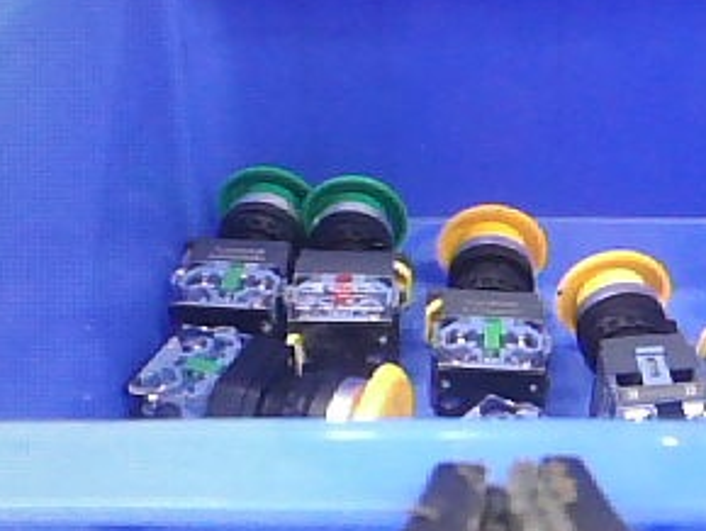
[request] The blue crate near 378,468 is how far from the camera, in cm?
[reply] 13.0 centimetres
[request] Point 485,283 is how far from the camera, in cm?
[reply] 38.0 centimetres
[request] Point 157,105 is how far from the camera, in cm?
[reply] 38.5 centimetres
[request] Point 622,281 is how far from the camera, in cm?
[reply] 36.4 centimetres
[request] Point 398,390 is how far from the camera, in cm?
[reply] 33.5 centimetres
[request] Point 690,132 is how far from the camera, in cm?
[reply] 42.7 centimetres
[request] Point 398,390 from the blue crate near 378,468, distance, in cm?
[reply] 20.7 centimetres
